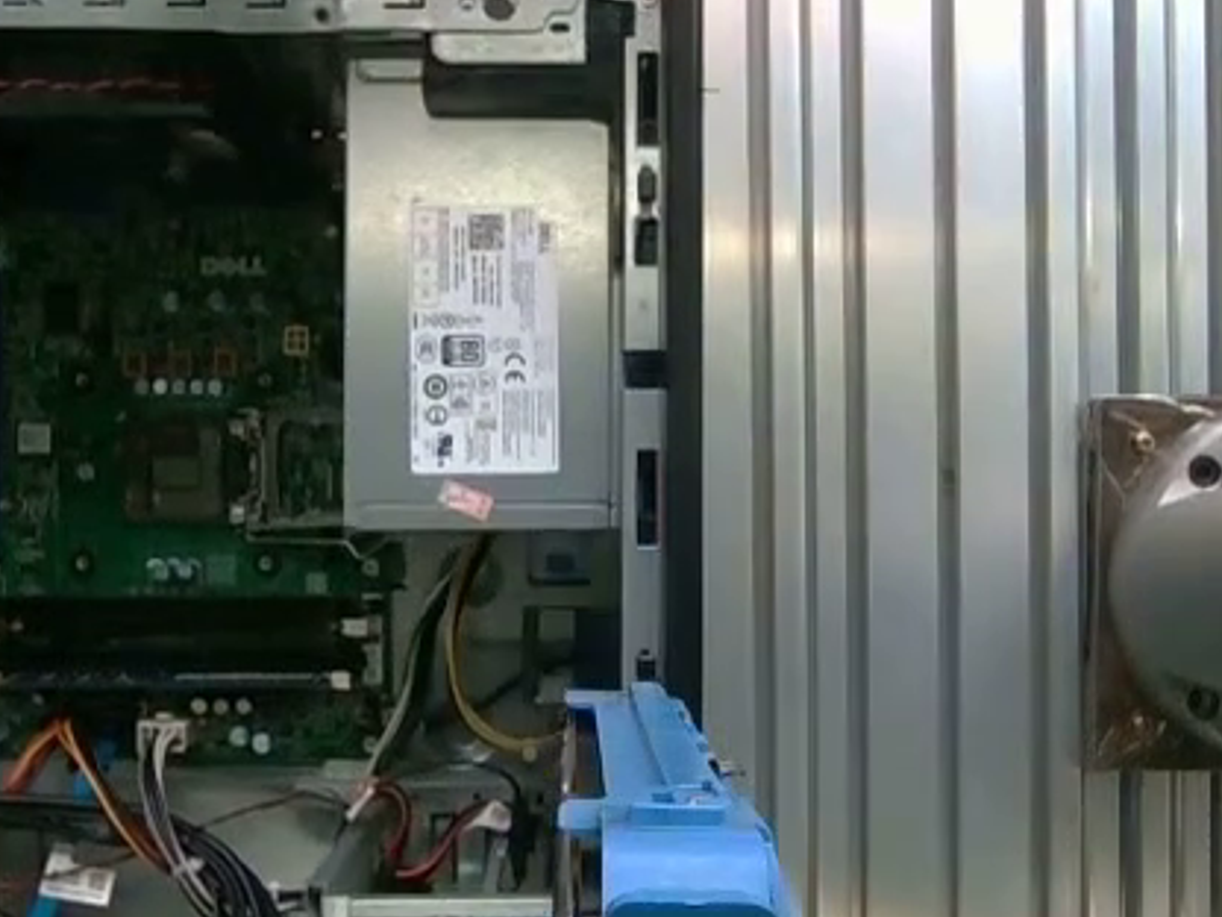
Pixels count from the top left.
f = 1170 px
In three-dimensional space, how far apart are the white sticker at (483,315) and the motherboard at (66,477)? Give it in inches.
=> Around 9.1 in
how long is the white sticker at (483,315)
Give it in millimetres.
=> Around 75 mm
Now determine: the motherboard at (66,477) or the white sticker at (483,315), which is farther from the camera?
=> The motherboard
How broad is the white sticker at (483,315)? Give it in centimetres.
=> Around 4.1 cm
